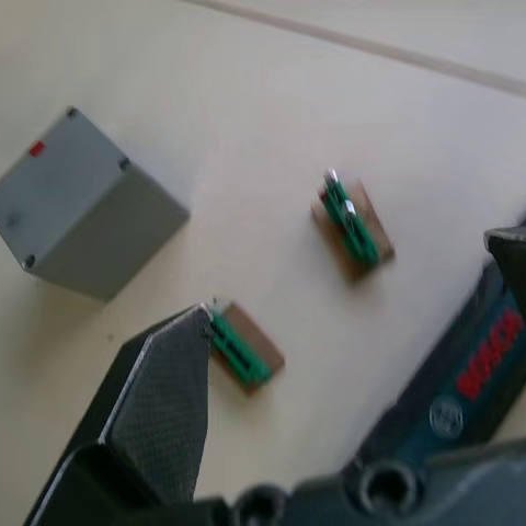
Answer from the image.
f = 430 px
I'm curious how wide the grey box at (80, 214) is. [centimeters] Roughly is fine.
About 8 centimeters.
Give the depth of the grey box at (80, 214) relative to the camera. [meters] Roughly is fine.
It's 0.20 meters away.
